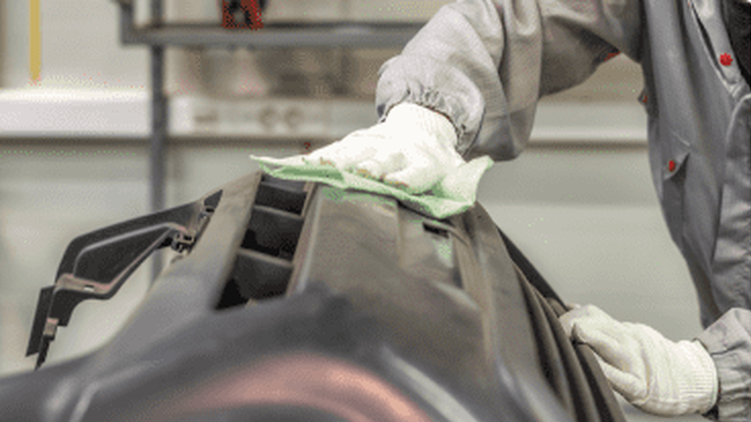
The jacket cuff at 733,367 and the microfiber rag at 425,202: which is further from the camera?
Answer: jacket cuff
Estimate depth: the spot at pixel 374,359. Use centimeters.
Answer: 69
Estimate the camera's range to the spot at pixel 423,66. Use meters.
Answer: 1.29
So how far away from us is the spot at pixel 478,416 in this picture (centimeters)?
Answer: 68
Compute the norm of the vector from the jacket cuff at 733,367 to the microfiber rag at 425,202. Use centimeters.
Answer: 56
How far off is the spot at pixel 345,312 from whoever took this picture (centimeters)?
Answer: 71
